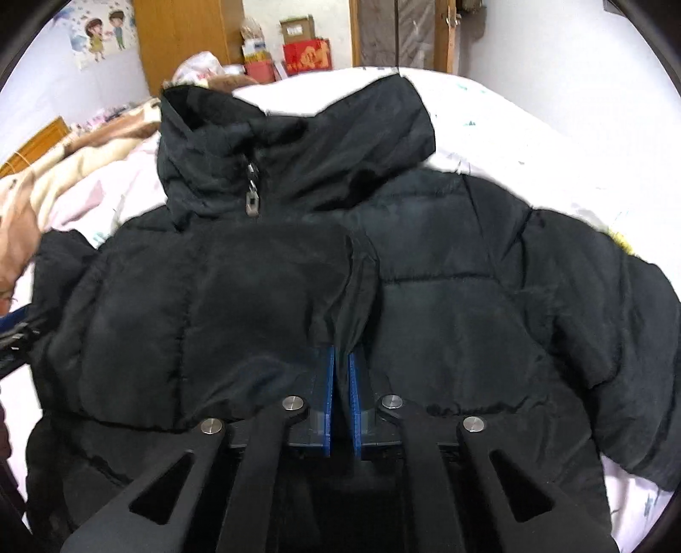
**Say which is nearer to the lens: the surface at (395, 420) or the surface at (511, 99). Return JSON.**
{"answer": "surface at (395, 420)"}

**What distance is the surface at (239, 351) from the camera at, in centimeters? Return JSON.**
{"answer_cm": 12.6}

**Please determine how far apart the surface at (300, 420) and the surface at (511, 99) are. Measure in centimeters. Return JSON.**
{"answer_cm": 194.3}

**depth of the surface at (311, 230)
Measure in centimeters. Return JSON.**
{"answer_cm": 16.9}

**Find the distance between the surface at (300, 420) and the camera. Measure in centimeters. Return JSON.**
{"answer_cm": 7.2}

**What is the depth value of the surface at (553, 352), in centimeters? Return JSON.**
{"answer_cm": 11.0}

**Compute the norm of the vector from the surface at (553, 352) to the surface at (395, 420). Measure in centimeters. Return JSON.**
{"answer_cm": 11.3}

